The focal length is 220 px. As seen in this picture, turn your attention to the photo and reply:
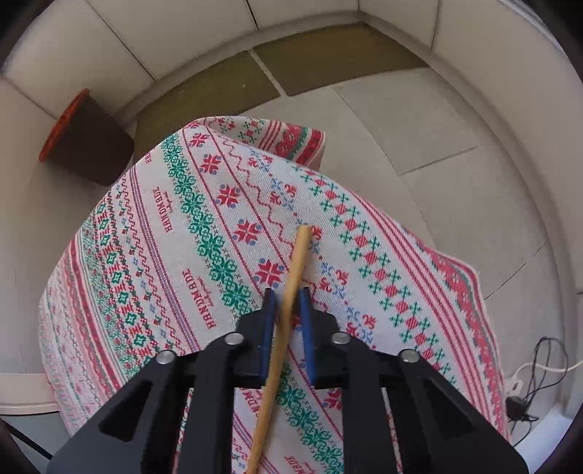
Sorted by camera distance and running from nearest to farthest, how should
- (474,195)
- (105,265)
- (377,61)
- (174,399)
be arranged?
1. (174,399)
2. (105,265)
3. (474,195)
4. (377,61)

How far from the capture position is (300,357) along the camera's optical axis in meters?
0.11

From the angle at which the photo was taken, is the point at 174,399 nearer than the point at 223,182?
Yes

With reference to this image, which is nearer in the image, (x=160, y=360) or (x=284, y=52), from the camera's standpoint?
(x=160, y=360)

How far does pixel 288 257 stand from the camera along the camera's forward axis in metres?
0.13

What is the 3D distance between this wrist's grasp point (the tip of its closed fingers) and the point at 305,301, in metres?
0.03

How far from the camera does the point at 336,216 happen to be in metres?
0.13

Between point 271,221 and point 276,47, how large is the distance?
0.80m

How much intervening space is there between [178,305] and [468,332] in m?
0.19

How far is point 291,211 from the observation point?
134 millimetres

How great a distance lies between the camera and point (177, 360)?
0.07 m

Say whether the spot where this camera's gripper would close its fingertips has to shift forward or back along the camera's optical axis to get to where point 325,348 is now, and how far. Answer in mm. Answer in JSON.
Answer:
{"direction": "back", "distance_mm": 54}

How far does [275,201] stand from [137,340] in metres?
0.15

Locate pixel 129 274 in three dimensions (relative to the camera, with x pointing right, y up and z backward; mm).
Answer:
(-124, -26, -143)

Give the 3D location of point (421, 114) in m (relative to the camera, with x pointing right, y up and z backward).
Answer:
(0.323, 0.306, -0.411)

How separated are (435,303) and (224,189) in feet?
0.49

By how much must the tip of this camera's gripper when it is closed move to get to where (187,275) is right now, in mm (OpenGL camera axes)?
(-67, 14, -7)

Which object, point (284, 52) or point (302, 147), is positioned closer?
point (302, 147)

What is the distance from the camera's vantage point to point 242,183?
0.464 ft

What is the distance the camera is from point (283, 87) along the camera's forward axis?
508 mm

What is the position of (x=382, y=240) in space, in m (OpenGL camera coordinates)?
(0.054, 0.000, -0.121)

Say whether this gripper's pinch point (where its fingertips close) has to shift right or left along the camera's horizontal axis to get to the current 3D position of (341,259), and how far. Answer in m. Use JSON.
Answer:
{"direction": "right", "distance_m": 0.029}

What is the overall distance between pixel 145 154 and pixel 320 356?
2.428ft

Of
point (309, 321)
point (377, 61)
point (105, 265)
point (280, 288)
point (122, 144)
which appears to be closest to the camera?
point (309, 321)

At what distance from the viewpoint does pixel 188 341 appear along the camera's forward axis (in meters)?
0.13

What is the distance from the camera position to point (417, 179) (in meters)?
0.38

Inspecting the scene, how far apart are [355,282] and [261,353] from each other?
0.07m
